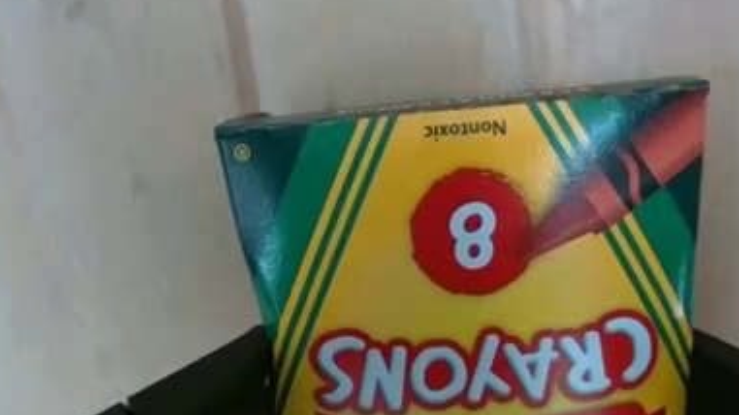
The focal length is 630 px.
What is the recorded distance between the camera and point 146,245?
10.1cm

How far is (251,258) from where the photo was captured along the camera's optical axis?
90mm

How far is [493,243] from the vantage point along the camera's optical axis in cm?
8.6

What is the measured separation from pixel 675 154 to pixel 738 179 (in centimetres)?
1.7

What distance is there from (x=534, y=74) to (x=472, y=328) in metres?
0.038

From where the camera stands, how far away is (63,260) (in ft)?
0.338

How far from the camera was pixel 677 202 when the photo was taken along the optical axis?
0.083 meters

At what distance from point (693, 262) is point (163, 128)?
0.261 feet

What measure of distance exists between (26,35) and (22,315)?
4.4 cm

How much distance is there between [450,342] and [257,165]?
1.43 inches

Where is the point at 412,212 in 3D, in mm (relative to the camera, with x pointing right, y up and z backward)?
(6, -1, -86)

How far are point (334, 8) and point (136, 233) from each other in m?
0.046

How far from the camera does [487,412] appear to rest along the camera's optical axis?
8.9cm

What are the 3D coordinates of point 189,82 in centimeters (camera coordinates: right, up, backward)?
(-2.6, 1.8, -9.5)

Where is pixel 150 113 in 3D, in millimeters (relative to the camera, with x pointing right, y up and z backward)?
(-32, 14, -97)

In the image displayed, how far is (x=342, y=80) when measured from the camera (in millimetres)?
93

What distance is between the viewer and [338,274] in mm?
89

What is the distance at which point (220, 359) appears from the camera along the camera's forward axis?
0.296 ft
